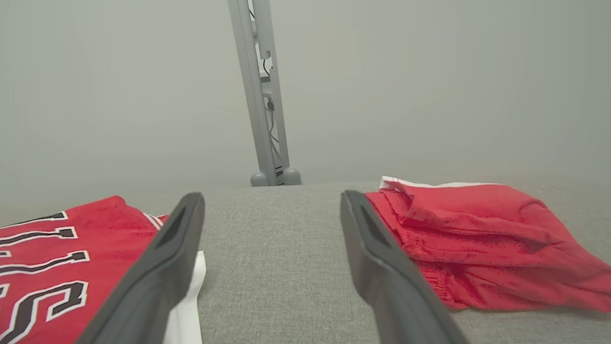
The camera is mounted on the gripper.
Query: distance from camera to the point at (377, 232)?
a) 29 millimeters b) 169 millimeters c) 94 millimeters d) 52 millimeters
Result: c
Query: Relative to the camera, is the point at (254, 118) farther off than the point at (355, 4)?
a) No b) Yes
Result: b
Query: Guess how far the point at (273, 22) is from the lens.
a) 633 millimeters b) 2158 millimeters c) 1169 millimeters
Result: a
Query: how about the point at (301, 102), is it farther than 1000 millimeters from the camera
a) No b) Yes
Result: a
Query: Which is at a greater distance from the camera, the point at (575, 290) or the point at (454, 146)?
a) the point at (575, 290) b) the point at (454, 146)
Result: b
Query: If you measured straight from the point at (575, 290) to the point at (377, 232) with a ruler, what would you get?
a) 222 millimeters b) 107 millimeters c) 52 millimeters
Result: a
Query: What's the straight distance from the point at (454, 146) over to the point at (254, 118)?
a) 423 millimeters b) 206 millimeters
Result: a
